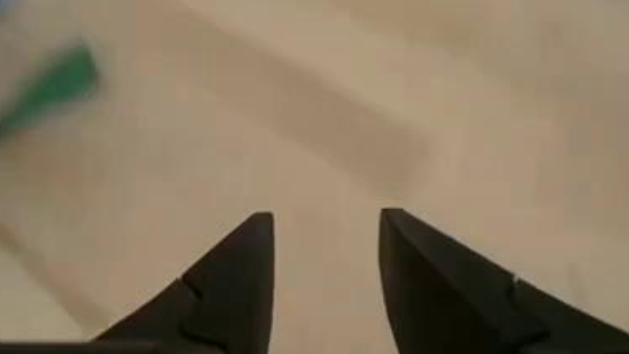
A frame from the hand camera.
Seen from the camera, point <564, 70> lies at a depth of thirty-three centimetres.
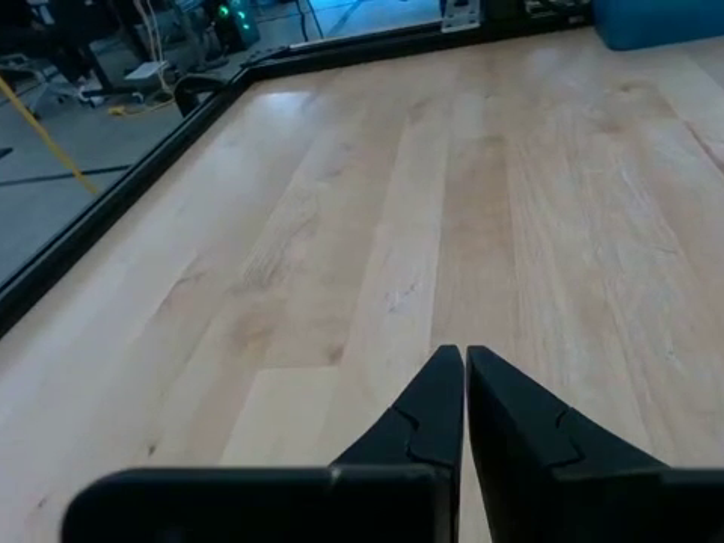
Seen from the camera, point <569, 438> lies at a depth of six centimetres.
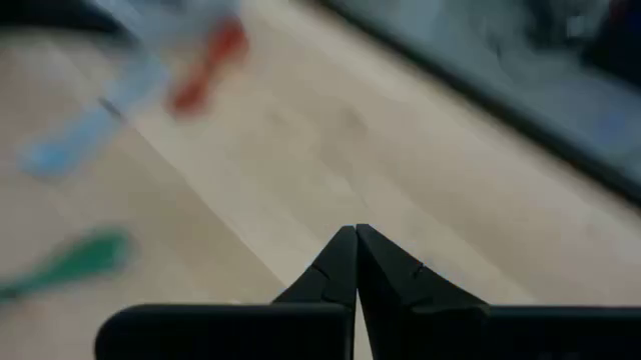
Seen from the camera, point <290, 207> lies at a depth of thirty centimetres.
